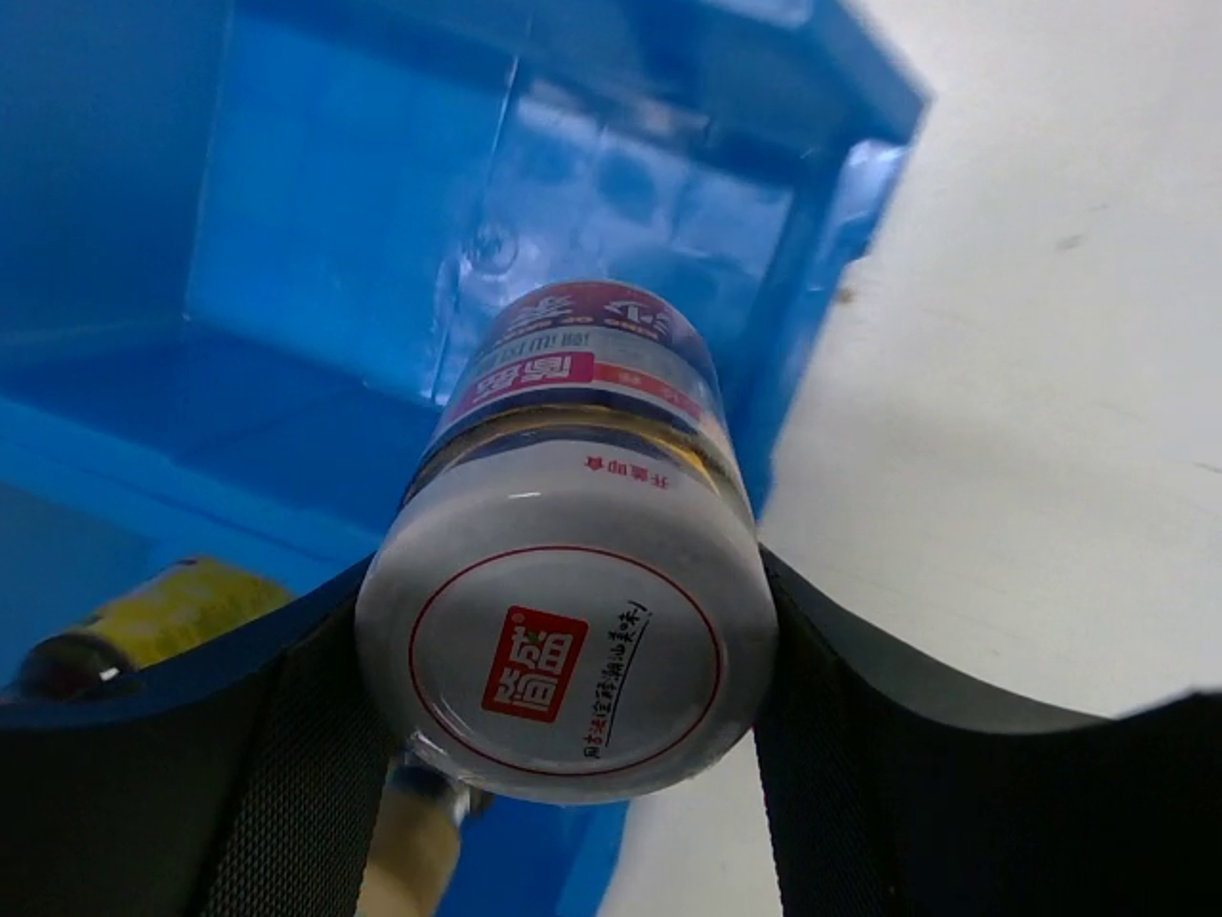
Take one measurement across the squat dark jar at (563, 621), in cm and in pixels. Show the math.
Physical span: about 9.2 cm
Endpoints: (495, 323), (605, 802)
Span in pixels = sqrt((605 - 495)^2 + (802 - 323)^2) = 491 px
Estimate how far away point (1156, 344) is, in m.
0.247
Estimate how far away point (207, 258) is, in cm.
27.7
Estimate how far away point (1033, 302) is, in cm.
24.8
